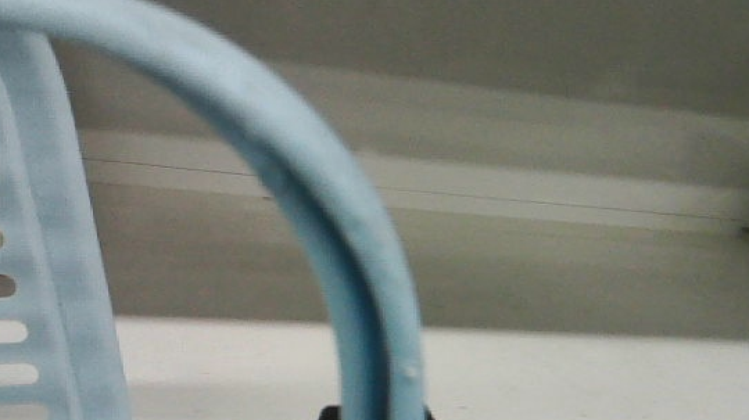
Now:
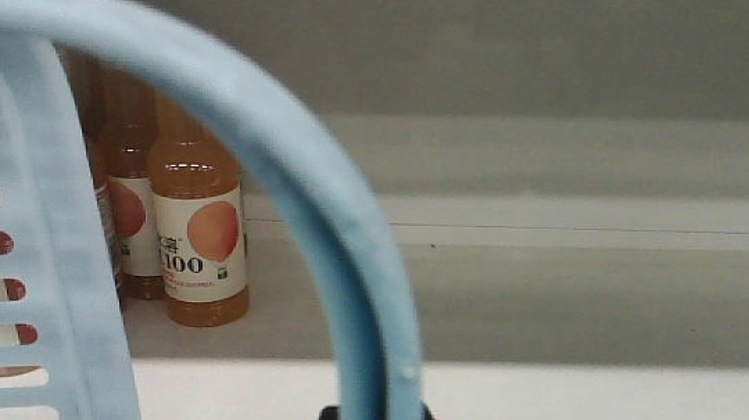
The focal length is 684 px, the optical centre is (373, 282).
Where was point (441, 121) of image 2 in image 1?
[280, 69]
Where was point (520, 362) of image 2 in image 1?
hidden
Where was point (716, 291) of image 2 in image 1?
[532, 258]
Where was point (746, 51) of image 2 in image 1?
[572, 30]
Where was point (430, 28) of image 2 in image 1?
out of view
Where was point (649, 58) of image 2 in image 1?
[486, 27]
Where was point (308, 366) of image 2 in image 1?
[122, 328]
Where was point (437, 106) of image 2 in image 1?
[275, 53]
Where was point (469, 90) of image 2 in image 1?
[309, 40]
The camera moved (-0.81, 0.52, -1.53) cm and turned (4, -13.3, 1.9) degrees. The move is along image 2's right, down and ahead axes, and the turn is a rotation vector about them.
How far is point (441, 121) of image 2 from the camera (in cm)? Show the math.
Match in image 1: (280, 69)
Lens distortion: small
Corrected for the turn = (280, 69) rotated by (-4, 13.3, -1.9) degrees = (434, 122)
Parallax in x = 434 - 441 = -7 px, too small to triangulate
Depth ≈ 61.6 cm
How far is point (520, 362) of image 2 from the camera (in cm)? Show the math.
Match in image 1: hidden, so can't triangulate
Depth ≈ 47.9 cm
